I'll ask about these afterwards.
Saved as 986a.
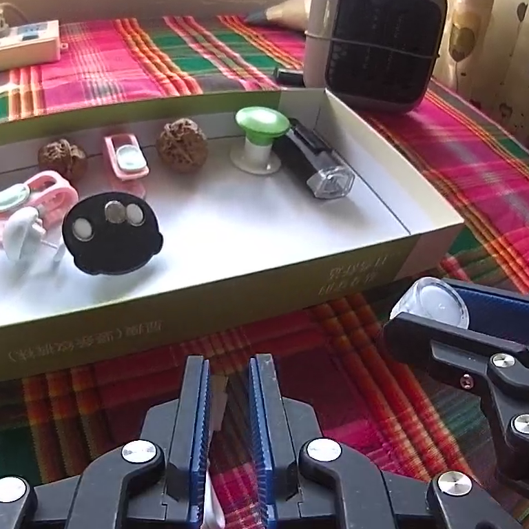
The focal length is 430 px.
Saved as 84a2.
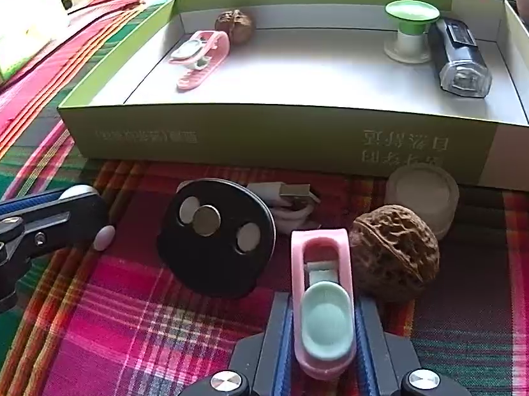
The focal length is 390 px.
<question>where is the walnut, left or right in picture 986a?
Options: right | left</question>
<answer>left</answer>
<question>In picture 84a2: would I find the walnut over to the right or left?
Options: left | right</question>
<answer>right</answer>
